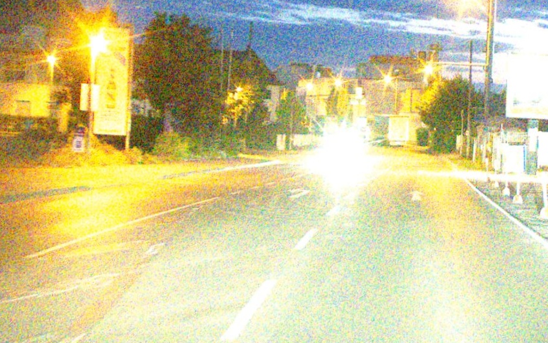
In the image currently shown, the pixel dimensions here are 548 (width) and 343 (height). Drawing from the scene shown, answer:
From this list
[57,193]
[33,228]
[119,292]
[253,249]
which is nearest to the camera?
[119,292]

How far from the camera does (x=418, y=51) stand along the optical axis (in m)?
61.9

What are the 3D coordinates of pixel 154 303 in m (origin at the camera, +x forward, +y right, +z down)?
(9.49, -1.05, 1.12)

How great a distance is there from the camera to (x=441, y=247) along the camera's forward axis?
14.0 metres

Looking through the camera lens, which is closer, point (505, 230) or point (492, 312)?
point (492, 312)

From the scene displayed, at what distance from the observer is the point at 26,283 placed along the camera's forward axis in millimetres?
10775

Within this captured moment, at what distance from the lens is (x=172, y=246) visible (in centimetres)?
1416

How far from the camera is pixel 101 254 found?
13051 mm

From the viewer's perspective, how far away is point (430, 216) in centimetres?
1935

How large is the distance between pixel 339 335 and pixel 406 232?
840 cm

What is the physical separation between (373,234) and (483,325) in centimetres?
777

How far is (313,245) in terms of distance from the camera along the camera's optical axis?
14.2m

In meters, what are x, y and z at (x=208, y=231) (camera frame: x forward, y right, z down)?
(16.06, -0.98, 0.87)

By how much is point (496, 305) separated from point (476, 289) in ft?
3.13

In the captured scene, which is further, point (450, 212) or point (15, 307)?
point (450, 212)

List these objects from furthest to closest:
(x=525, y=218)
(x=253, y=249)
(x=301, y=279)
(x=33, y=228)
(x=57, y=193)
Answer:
(x=57, y=193) → (x=525, y=218) → (x=33, y=228) → (x=253, y=249) → (x=301, y=279)

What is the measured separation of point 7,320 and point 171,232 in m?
7.26

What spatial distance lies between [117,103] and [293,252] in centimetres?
2975

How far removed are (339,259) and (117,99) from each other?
30.4 meters

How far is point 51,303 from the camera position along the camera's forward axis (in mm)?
9425

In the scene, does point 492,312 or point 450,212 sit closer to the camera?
point 492,312

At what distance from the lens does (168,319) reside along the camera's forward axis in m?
8.62

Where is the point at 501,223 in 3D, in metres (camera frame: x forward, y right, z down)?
(18.05, 3.98, 0.89)
